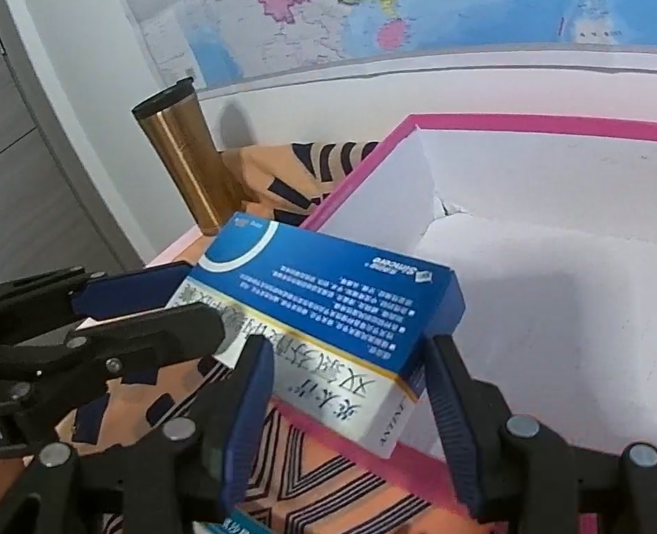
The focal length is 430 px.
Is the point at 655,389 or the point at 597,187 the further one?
the point at 597,187

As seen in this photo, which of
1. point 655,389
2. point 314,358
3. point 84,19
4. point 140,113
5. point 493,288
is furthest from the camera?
point 84,19

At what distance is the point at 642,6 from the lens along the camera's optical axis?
194mm

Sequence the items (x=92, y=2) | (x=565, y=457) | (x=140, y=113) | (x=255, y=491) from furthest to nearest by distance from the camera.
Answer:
(x=92, y=2), (x=140, y=113), (x=255, y=491), (x=565, y=457)

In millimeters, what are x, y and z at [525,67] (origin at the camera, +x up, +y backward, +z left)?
(160, -293, -158)

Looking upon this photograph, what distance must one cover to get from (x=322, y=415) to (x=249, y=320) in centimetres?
4.6

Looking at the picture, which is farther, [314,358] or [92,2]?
[92,2]

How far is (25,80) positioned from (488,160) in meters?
1.40

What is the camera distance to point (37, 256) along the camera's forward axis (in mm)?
1187

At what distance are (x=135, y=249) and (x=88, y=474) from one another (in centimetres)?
154.7

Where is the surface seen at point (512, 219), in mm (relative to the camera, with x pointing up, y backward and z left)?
(40, -343, -157)

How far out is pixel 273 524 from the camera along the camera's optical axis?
0.23 metres

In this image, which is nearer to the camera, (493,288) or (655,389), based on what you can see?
(655,389)

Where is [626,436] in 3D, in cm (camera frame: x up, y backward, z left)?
(-10.0, -18.7, -16.7)

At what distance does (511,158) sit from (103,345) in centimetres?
29.8

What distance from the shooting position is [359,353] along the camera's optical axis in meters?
0.12

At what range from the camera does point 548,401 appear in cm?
22.7

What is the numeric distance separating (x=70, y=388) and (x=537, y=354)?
25.7 cm

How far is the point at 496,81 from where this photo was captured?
320mm

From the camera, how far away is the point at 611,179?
254 millimetres

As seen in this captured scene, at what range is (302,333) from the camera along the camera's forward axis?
5.31 inches

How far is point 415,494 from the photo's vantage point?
21.6 centimetres

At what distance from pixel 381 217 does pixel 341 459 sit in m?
0.18
